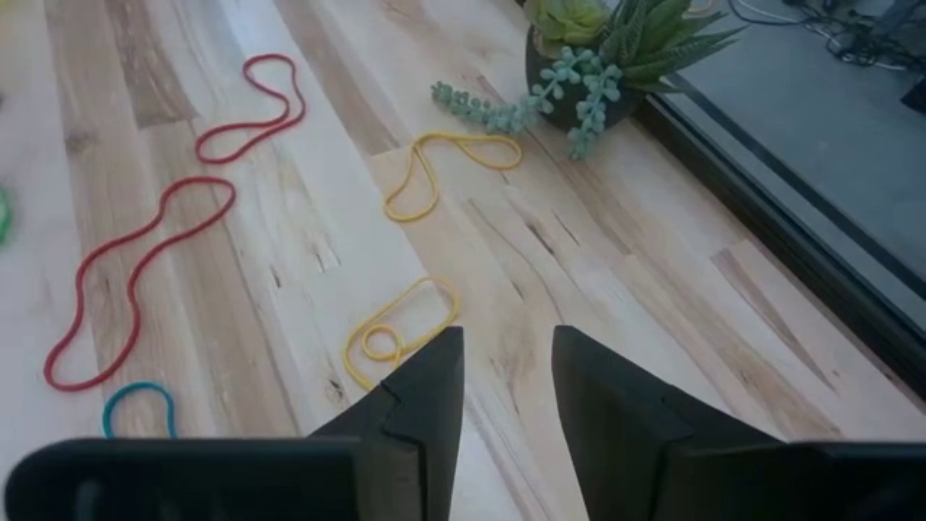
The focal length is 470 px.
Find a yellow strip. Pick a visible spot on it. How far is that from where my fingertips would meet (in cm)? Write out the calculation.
Where the fingertips would meet: at (511, 343), depth ≈ 10.9 cm
Yellow strip: at (368, 327), depth ≈ 26.3 cm
Ahead = object depth - fingertip depth = 26.3 - 10.9 = 15.4 cm
Right of the fingertips ≈ -6.5 cm
Down from the fingertips ≈ 1.7 cm
Total distance = √(ahead² + right² + down²) = √(15.4² + (-6.5)² + 1.7²) = 16.8 cm
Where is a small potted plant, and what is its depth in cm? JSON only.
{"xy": [602, 52], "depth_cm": 30.8}
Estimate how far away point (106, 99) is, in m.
0.339
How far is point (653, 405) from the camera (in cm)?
6.8
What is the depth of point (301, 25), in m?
0.415
